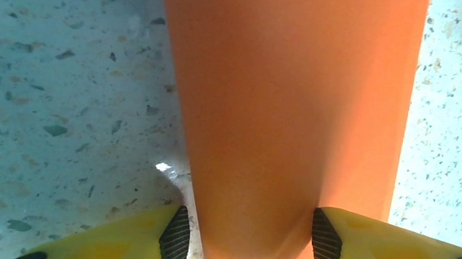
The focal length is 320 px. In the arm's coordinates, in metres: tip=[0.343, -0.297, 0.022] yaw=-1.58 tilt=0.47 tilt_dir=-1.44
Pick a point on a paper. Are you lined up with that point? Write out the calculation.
Paper: pixel (295, 72)
Where the gripper would land: (243, 209)
Error right in the image ≈ 0.016 m
Error up in the image ≈ 0.042 m
Image right, in the arm's axes = (cos(yaw), sin(yaw)) = (cos(-1.58), sin(-1.58)) = (-0.009, -1.000)
Image up, in the arm's axes = (-sin(yaw), cos(yaw)) = (1.000, -0.009)
Move = error right · image right + error up · image up = 0.016 · (-0.009, -1.000) + 0.042 · (1.000, -0.009) = (0.042, -0.016) m
Goal = tip + move = (0.343, -0.297) + (0.042, -0.016) = (0.385, -0.313) m
Length of the move = √(0.042² + (-0.016)²) = 0.045 m
Lined up (within 0.02 m)? 0.045 ≥ 0.02, so no
